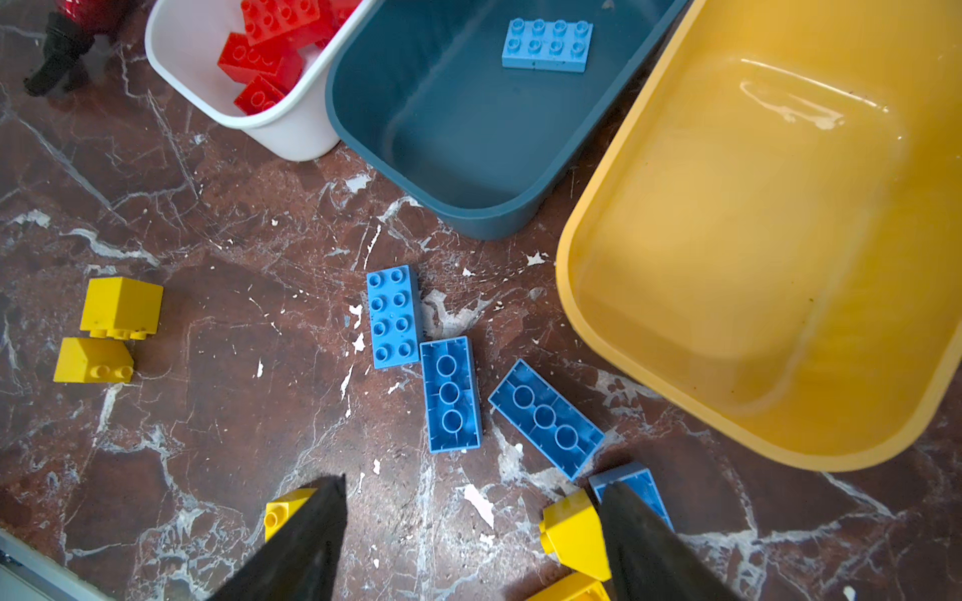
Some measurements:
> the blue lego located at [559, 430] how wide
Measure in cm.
3.2 centimetres.
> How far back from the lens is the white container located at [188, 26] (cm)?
27.5 centimetres.
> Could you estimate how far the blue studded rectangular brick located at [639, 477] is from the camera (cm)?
18.9 centimetres.
